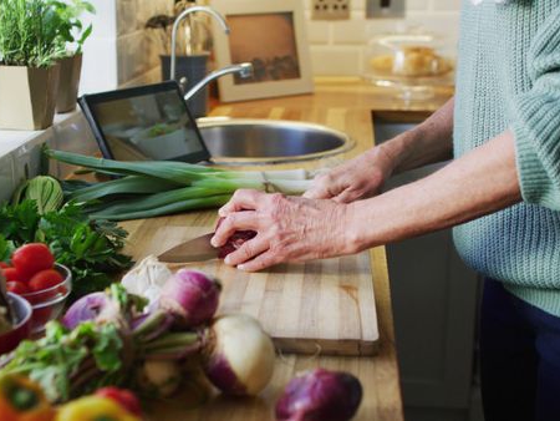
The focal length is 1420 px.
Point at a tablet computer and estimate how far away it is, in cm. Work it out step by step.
Location: (144, 123)
Edges: (81, 108), (202, 138)
Span in pixels = √((202 − 81)² + (138 − 108)²) = 125 px
Actual span ≈ 20.4 cm
Distance = focal length × actual span / span in pixels = 1420 × 20.4 / 125 = 231.7 cm
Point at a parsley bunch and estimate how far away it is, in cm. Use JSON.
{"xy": [59, 237], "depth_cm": 177.9}
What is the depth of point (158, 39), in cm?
295.1
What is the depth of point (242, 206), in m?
1.851
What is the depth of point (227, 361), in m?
1.444
